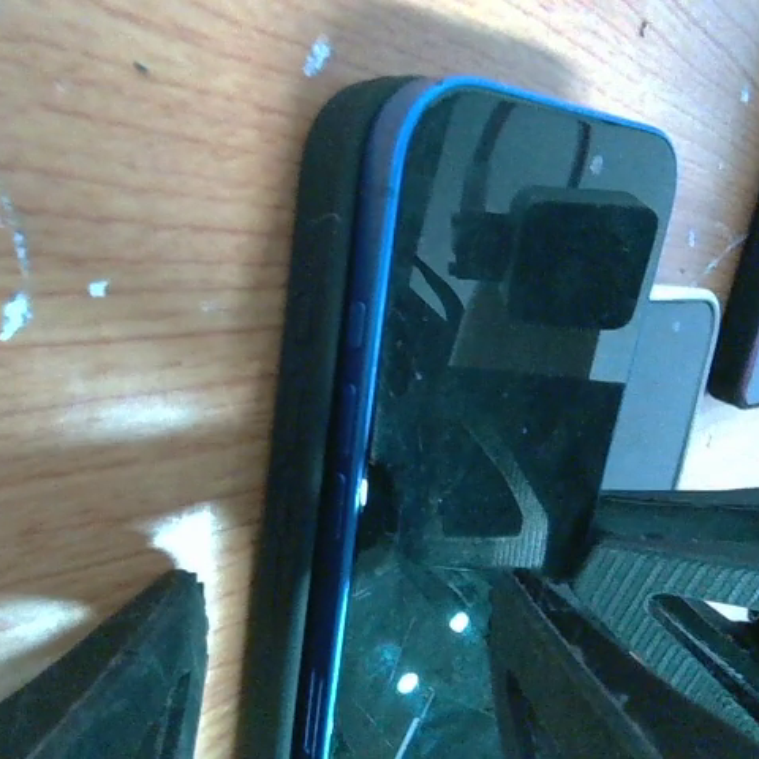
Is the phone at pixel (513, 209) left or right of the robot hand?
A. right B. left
A.
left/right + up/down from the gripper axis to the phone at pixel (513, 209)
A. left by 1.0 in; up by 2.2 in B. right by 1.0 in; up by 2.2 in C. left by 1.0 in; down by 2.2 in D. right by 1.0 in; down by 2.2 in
B.
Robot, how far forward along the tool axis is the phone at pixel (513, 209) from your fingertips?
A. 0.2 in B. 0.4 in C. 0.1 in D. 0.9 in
D.
